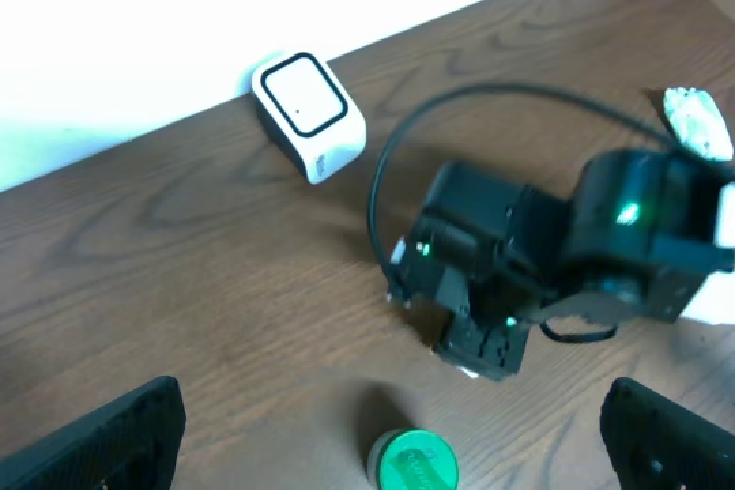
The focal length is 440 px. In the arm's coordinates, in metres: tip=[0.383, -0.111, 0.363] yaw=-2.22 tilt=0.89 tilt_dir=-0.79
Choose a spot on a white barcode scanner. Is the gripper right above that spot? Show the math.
White barcode scanner: pixel (309, 115)
Spot straight below the gripper: (325, 432)
Gap right in the picture ≈ -0.040 m
Gap up in the picture ≈ 0.316 m
Picture right, in the arm's axes = (cos(yaw), sin(yaw)) = (cos(-2.22), sin(-2.22)) = (-0.605, -0.797)
Picture up, in the arm's axes = (-sin(yaw), cos(yaw)) = (0.797, -0.605)
Move = gap right · picture right + gap up · picture up = -0.040 · (-0.605, -0.797) + 0.316 · (0.797, -0.605) = (0.276, -0.159) m
Target = tip + move = (0.383, -0.111) + (0.276, -0.159) = (0.659, -0.270) m
Distance to move = √(0.276² + (-0.159)²) = 0.319 m
Lined up (within 0.02 m)? 0.319 ≥ 0.02, so no
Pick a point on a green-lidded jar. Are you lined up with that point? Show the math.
Green-lidded jar: pixel (411, 458)
Spot straight below the gripper: (325, 432)
Gap right in the picture ≈ 0.068 m
Gap up in the picture ≈ -0.020 m
Picture right, in the arm's axes = (cos(yaw), sin(yaw)) = (cos(-2.22), sin(-2.22)) = (-0.605, -0.797)
Picture up, in the arm's axes = (-sin(yaw), cos(yaw)) = (0.797, -0.605)
Move = gap right · picture right + gap up · picture up = 0.068 · (-0.605, -0.797) + (-0.020) · (0.797, -0.605) = (-0.057, -0.042) m
Target = tip + move = (0.383, -0.111) + (-0.057, -0.042) = (0.326, -0.153) m
Distance to move = √((-0.057)² + (-0.042)²) = 0.071 m
Lined up (within 0.02 m)? 0.071 ≥ 0.02, so no
